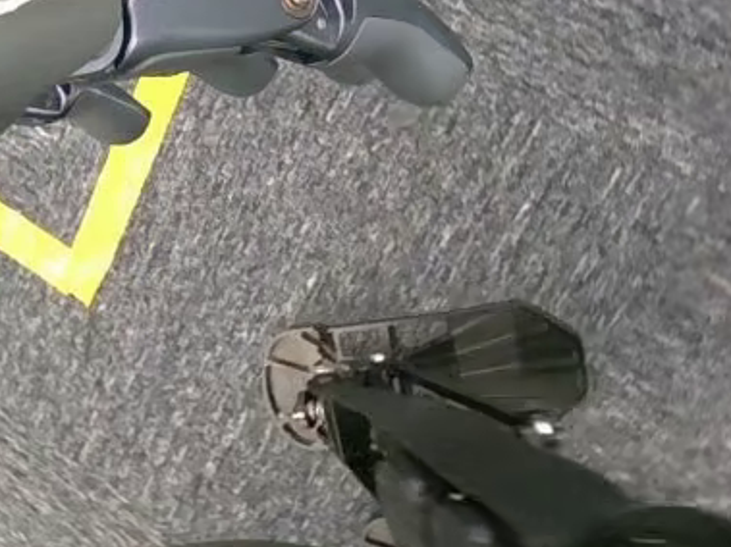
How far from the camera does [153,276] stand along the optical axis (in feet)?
2.127

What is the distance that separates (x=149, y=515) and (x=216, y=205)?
0.269 metres

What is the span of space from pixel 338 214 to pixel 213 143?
111mm

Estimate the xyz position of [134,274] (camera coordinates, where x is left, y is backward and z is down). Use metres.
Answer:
(0.187, -0.651, 0.001)

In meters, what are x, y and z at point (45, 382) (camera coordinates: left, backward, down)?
(0.273, -0.678, 0.093)

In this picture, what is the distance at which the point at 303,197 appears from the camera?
620mm

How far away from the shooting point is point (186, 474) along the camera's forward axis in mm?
666

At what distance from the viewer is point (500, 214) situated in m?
0.600

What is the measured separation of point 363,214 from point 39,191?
0.268 m

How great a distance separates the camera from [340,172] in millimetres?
613

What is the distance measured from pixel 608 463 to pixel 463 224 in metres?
0.198

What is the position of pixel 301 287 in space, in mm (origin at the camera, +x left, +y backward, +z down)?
(50, -629, 11)

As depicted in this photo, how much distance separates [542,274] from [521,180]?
67 millimetres

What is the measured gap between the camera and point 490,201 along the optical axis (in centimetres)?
59.9

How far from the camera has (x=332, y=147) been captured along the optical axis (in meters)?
0.612

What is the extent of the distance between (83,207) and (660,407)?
1.492 feet

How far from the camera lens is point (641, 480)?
610 millimetres

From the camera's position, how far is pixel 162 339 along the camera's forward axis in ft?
2.145
